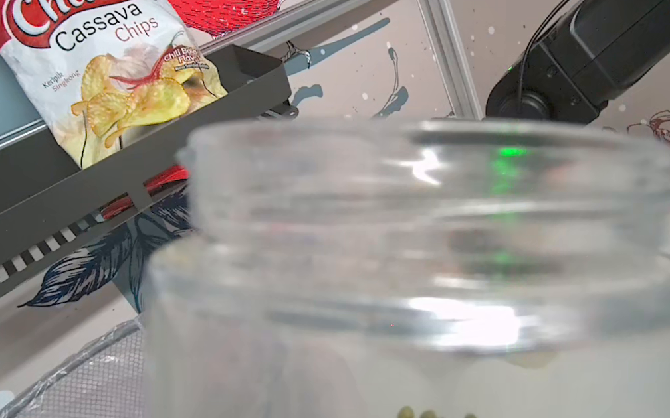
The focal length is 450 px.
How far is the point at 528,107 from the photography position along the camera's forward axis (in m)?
0.270

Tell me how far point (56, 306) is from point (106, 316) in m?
0.052

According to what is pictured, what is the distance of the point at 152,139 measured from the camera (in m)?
0.446

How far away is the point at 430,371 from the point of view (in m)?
0.078

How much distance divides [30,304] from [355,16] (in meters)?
0.590

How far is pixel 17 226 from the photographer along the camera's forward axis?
0.400 m

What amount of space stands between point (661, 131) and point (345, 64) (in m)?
0.513

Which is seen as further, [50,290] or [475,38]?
[475,38]

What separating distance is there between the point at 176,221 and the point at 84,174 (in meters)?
0.225

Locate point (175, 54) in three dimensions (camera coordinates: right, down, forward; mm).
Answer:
(-160, -150, 498)

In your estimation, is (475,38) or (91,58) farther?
(475,38)

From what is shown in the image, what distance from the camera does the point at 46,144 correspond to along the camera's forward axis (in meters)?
0.502

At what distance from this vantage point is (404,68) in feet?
2.709

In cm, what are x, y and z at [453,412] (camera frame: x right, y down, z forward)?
(2.0, 3.1, 7.0)

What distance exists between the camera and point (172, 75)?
1.599ft

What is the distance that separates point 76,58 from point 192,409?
19.54 inches

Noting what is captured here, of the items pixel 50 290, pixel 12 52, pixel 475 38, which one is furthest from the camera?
pixel 475 38

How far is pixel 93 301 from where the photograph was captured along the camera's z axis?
0.594m

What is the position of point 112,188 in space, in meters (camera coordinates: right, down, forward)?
(-0.195, -0.017, 0.437)

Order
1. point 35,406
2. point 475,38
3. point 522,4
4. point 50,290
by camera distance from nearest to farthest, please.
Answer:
point 35,406 < point 50,290 < point 522,4 < point 475,38

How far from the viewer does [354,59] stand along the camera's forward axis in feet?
2.527
